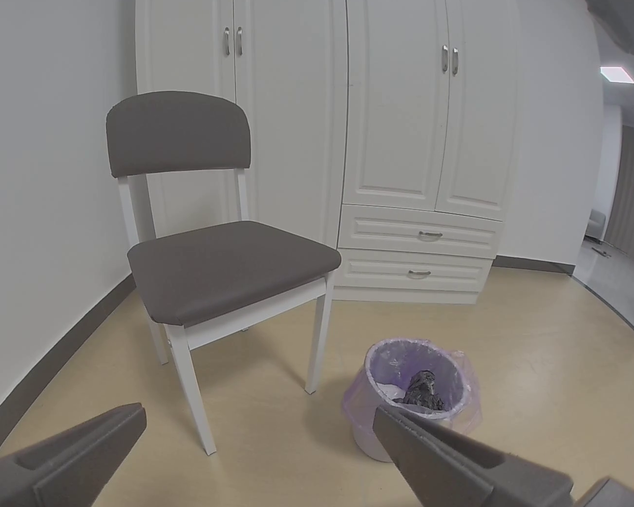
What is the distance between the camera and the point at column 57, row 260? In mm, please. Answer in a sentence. From the viewpoint of this photo, the point at column 57, row 260 is 581 mm away.
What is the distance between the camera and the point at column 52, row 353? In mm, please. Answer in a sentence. From the viewpoint of this photo, the point at column 52, row 353 is 507 mm away.
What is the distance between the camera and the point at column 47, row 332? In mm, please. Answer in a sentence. From the viewpoint of this photo, the point at column 47, row 332 is 506 mm away.
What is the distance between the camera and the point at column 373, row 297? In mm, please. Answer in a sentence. From the viewpoint of this photo, the point at column 373, row 297 is 1205 mm away.
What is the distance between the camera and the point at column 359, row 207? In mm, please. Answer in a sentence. From the viewpoint of this photo, the point at column 359, row 207 is 1022 mm away.
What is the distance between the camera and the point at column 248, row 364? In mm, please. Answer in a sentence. From the viewpoint of this photo, the point at column 248, row 364 is 754 mm away.
